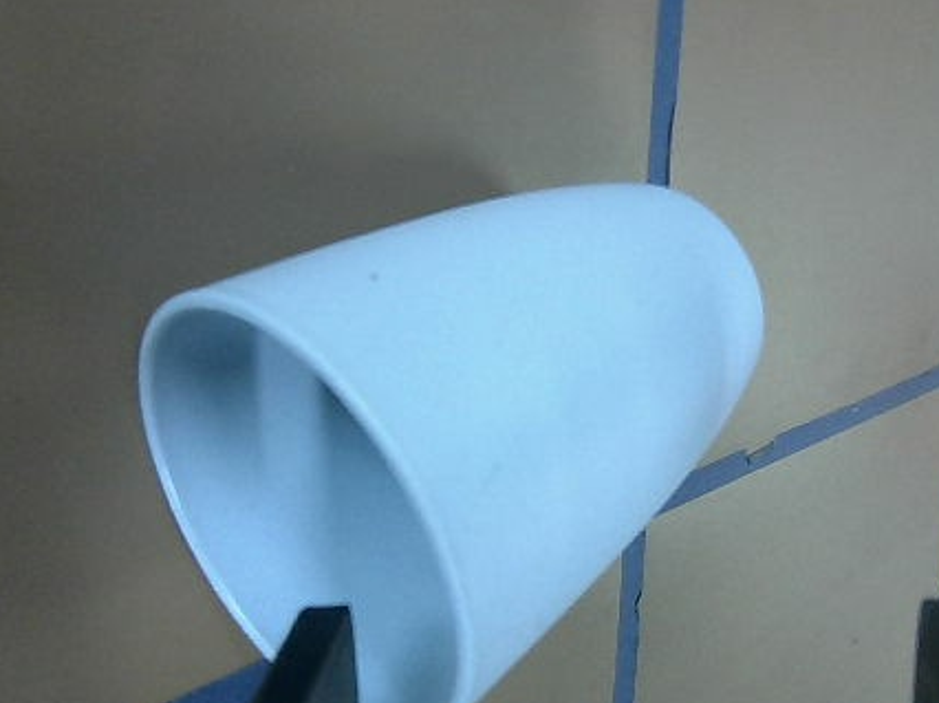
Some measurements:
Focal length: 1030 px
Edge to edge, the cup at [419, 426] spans 7.2 centimetres.
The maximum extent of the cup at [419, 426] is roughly 10.7 centimetres.
